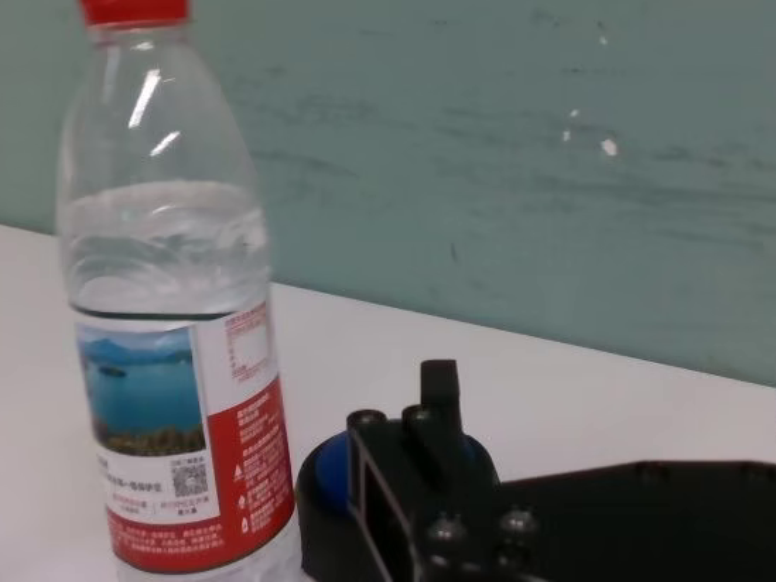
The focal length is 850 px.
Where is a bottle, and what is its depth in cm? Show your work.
Position in the image: (161, 229)
Endpoints: (66, 284), (268, 262)
Span in the image = sqrt((268 - 66)^2 + (284 - 262)^2) = 203 px
Actual span ≈ 6.1 cm
Depth = focal length * actual span / span in the image = 850 * 6.1 / 203 = 25.5 cm
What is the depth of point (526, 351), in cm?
52.4
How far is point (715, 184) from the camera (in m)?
0.455
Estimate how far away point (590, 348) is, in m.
0.526
